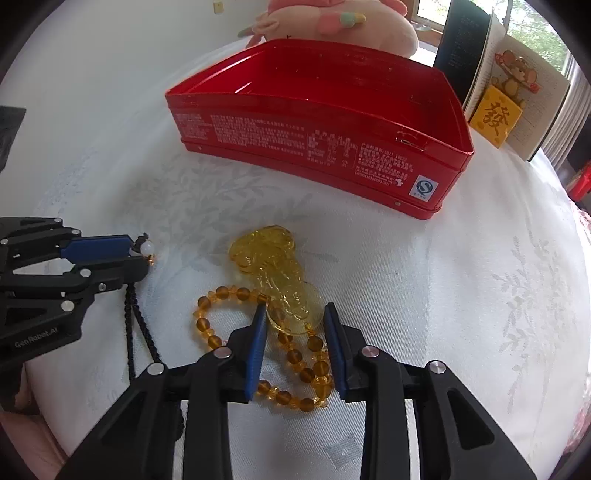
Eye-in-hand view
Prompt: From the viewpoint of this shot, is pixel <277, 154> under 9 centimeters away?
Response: No.

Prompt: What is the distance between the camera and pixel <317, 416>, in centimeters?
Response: Approx. 9.8 centimeters.

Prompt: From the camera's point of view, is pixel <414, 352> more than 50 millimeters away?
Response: Yes.

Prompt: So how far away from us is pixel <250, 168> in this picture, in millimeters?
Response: Approx. 179 millimeters.

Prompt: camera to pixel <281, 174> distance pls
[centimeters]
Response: Approx. 17.5 centimeters.

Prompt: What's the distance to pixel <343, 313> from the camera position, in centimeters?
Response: Approx. 12.5 centimeters.

